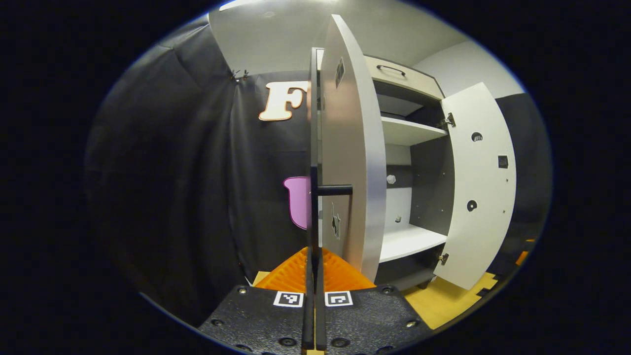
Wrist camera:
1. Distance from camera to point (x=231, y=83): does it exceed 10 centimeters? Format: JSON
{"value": true}
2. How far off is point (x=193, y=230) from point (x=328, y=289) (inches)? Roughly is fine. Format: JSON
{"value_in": 9}
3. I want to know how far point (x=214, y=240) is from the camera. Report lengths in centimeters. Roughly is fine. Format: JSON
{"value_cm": 22}
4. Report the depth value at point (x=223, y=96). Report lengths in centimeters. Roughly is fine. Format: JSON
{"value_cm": 23}
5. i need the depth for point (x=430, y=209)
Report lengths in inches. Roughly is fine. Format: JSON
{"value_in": 8}
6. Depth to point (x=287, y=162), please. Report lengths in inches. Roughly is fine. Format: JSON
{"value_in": 11}
